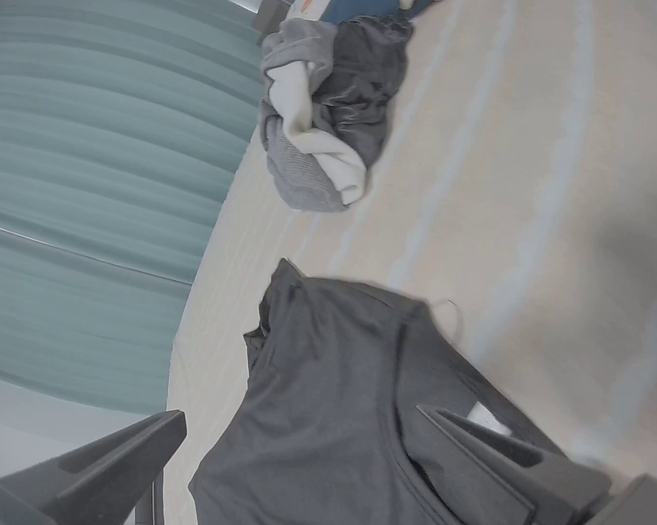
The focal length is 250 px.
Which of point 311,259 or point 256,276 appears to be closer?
point 311,259

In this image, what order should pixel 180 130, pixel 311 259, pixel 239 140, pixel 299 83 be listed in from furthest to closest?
pixel 239 140 → pixel 180 130 → pixel 311 259 → pixel 299 83

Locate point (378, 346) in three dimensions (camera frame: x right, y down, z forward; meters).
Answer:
(0.036, 0.058, 0.168)

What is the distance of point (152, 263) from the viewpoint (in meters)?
1.338

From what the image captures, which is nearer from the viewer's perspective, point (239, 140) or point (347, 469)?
point (347, 469)

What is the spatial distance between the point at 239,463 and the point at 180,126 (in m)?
1.534

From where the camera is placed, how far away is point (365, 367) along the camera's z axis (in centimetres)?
16.9

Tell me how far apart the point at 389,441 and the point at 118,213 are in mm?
1655

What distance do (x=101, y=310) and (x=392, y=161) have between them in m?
1.941

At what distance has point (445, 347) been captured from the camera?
0.135 m

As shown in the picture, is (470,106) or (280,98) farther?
(280,98)

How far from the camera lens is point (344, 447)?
15.7 centimetres

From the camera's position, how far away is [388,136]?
0.247 meters

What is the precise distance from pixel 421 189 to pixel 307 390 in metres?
0.199

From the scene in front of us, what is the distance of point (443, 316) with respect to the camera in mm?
147

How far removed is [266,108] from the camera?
29.2cm

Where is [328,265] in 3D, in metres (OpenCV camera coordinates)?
(0.001, 0.003, 0.260)

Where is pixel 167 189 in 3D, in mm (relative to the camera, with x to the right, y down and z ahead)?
(-907, -442, 1237)

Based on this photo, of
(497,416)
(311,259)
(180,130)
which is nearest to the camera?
(497,416)

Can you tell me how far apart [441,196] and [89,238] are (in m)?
1.761

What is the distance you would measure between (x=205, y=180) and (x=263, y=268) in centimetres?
120.6

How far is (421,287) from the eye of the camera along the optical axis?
0.545ft

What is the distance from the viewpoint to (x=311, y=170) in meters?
0.255
